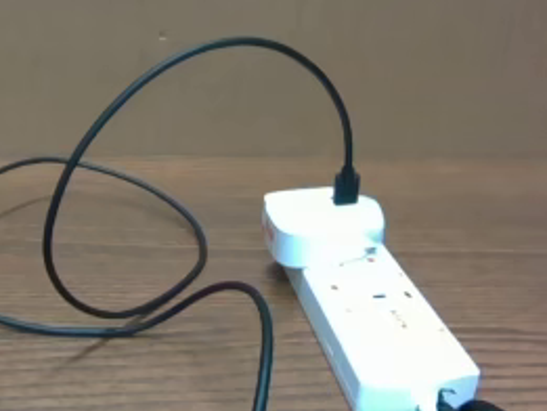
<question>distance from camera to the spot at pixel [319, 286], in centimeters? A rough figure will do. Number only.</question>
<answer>41</answer>
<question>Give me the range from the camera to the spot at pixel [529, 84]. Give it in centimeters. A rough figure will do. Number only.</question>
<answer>65</answer>
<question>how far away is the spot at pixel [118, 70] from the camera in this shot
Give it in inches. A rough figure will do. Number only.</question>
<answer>23</answer>
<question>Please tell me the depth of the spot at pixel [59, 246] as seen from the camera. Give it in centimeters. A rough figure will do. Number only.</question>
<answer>47</answer>
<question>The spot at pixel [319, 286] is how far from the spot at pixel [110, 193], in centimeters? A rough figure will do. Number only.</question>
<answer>22</answer>
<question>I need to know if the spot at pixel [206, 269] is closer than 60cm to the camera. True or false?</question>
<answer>true</answer>
